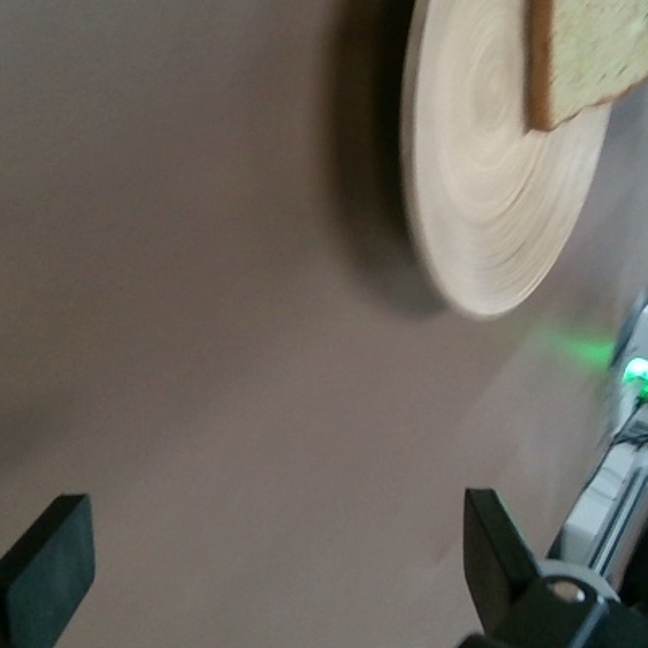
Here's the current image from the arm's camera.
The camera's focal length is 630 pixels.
Query: Distance between end-effector fingertips and the plate at 488,177 in mm? Digits only.
Result: 304
